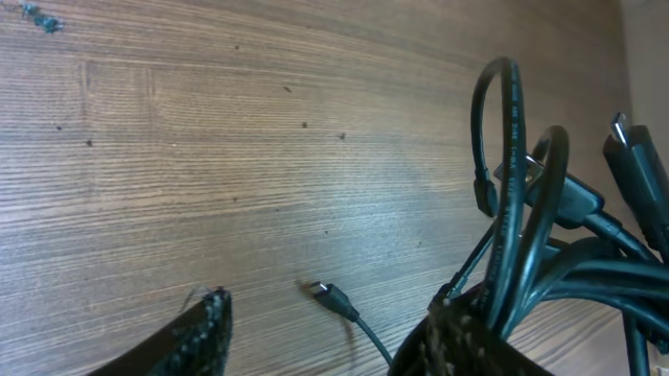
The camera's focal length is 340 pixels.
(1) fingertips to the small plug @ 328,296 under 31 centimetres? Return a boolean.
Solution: True
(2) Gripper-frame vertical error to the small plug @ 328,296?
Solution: Down 13.3 centimetres
